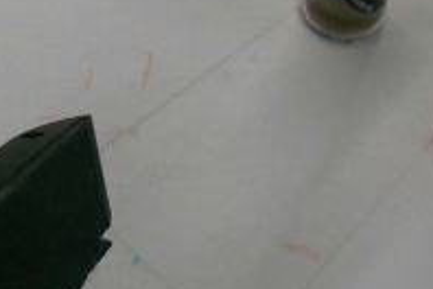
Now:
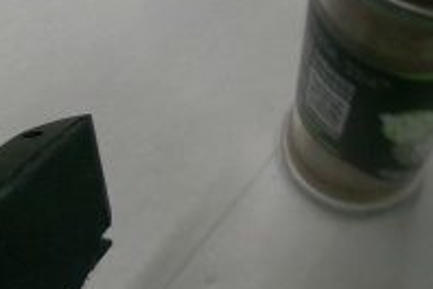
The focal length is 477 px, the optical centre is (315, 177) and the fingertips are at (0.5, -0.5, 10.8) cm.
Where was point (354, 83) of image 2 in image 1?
out of view
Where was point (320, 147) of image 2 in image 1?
out of view
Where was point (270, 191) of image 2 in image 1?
[288, 26]
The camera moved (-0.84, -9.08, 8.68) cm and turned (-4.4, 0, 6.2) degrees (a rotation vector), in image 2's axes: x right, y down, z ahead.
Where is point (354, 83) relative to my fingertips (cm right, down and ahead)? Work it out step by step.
Match in image 1: out of view, so can't triangulate
Estimated depth ≈ 8.7 cm
Right of the camera = (x - centre x) · depth / focal length = (354 - 315) · 8.7 / 477 = 0.7 cm
Down from the camera = (y - centre y) · depth / focal length = (83 - 177) · 8.7 / 477 = -1.7 cm
Offset = (right, down, depth) - fingertips = (0.7, -1.7, 8.7) - (0.5, -0.5, 10.8) = (0.2, -1.2, -2.1) cm
Between the fingers? no
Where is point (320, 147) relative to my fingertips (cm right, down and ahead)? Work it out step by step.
Match in image 1: out of view, so can't triangulate
Estimated depth ≈ 11.3 cm
Right of the camera = (x - centre x) · depth / focal length = (320 - 315) · 11.3 / 477 = 0.1 cm
Down from the camera = (y - centre y) · depth / focal length = (147 - 177) · 11.3 / 477 = -0.7 cm
Offset = (right, down, depth) - fingertips = (0.1, -0.7, 11.3) - (0.5, -0.5, 10.8) = (-0.4, -0.2, 0.5) cm
Between the fingers? maybe
